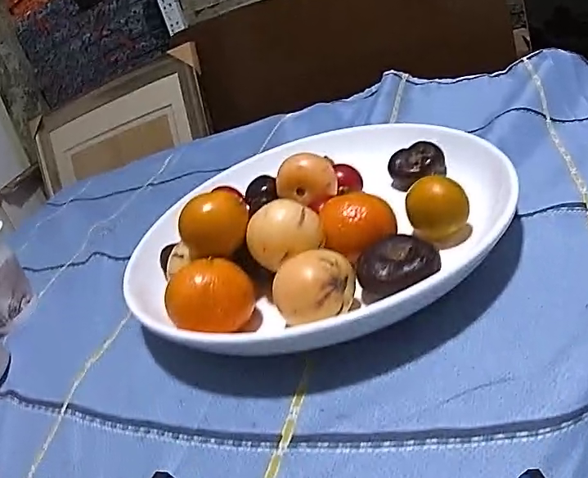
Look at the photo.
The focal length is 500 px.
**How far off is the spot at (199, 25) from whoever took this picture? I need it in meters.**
Approximately 1.31 meters.

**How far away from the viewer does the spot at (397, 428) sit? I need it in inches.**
Somewhere near 8 inches.

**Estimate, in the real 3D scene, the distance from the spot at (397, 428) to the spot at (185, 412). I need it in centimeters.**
11 centimeters

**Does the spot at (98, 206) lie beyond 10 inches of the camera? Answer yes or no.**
yes

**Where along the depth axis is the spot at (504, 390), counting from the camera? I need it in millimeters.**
Estimated at 192 millimeters.

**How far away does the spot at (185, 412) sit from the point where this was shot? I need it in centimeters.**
Roughly 25 centimeters from the viewpoint.

